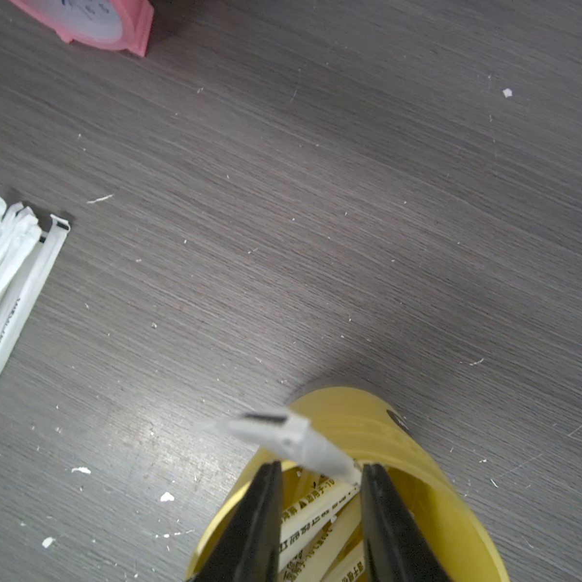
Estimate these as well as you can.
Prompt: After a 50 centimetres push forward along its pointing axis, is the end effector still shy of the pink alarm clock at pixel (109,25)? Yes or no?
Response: no

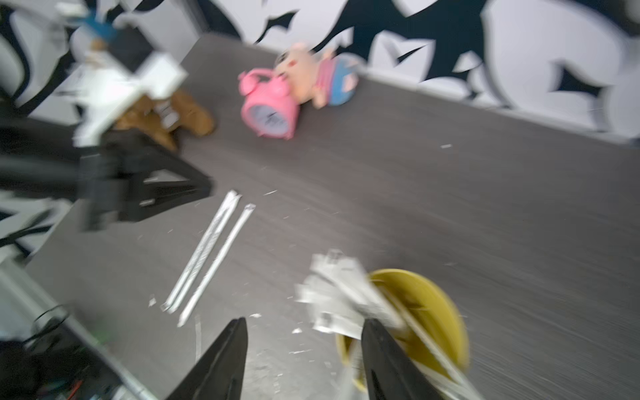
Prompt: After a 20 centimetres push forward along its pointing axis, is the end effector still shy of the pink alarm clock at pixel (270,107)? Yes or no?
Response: yes

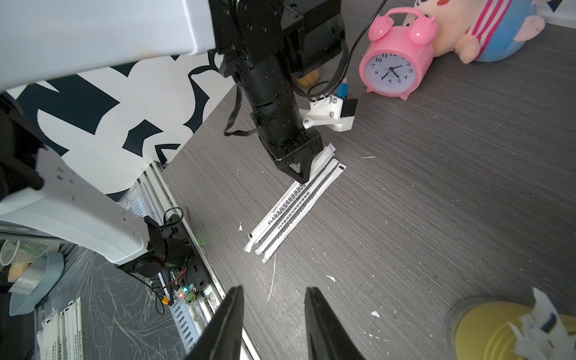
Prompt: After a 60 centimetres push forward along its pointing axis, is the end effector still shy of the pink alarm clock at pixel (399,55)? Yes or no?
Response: no

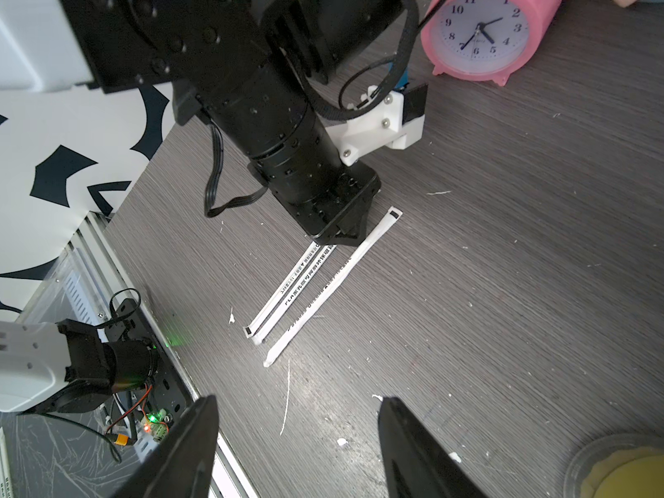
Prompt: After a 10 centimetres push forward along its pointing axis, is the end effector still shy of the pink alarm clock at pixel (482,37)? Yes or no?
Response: yes

